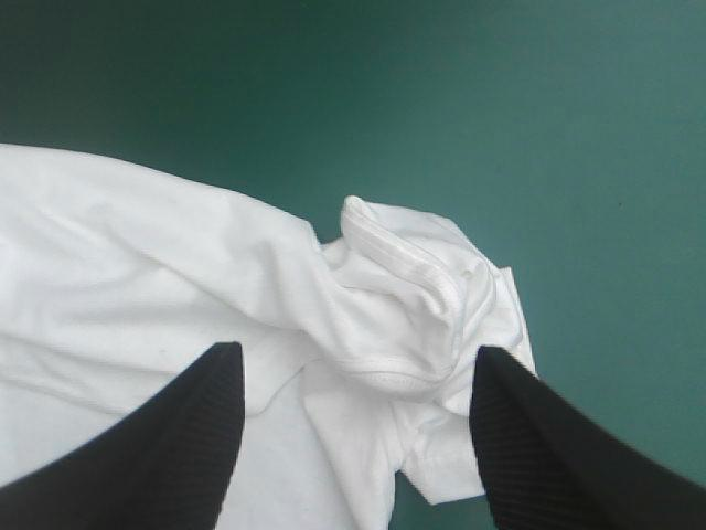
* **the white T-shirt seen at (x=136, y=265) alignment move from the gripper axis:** 12.9 centimetres left, then 5.5 centimetres down.
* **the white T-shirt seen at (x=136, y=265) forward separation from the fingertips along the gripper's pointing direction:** 19.3 centimetres.
